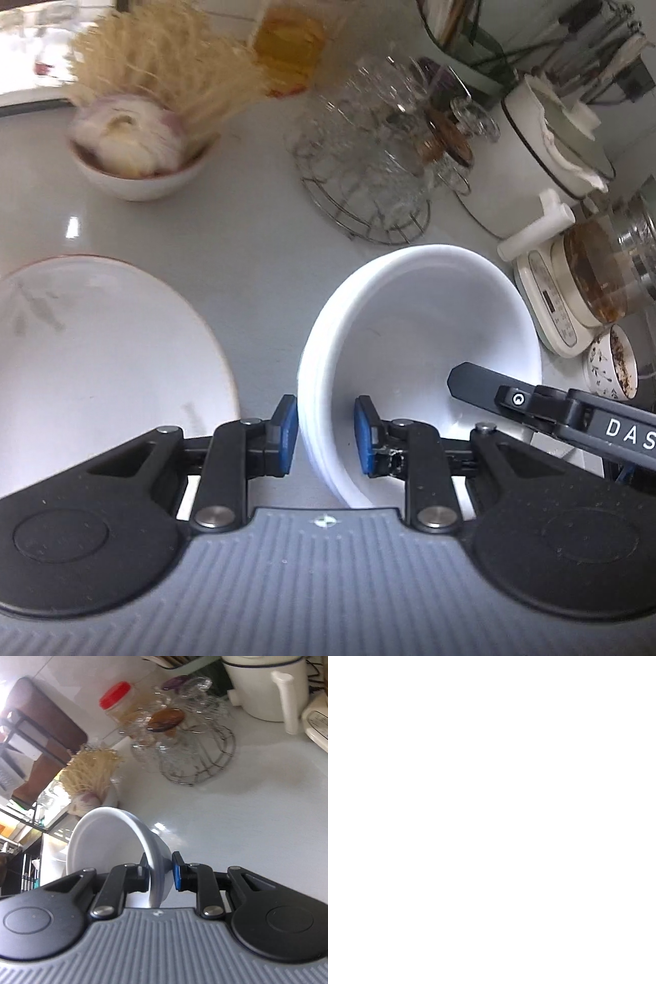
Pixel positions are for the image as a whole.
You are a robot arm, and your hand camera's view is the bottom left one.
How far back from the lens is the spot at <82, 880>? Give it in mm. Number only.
78
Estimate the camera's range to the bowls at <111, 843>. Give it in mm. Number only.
184
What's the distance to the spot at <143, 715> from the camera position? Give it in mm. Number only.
275
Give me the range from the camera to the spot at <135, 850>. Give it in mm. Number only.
183
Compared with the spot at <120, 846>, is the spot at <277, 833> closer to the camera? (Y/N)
N.
